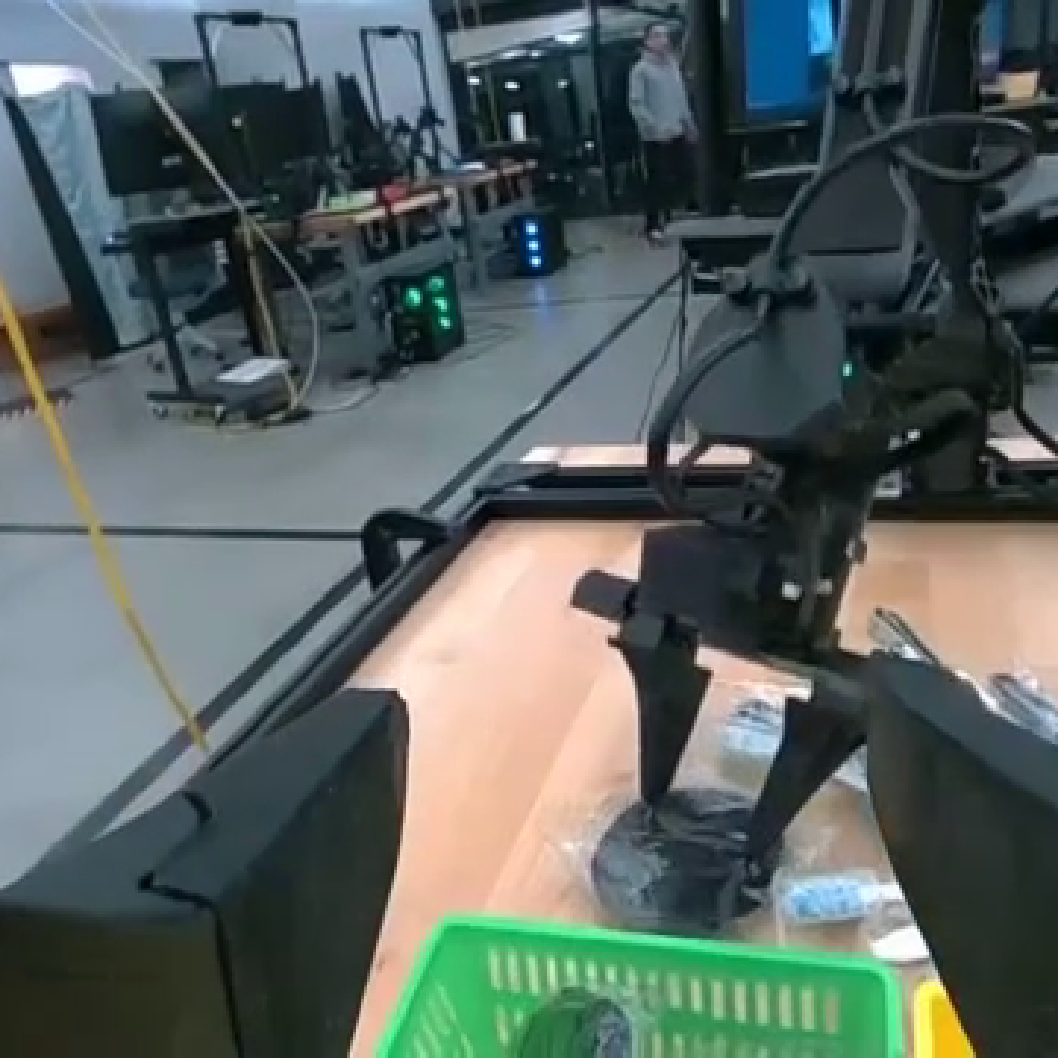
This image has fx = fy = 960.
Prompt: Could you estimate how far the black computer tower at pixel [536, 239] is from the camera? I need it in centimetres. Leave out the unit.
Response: 606.0

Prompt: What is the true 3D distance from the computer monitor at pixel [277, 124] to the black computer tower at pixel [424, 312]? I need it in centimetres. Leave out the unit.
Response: 120.7

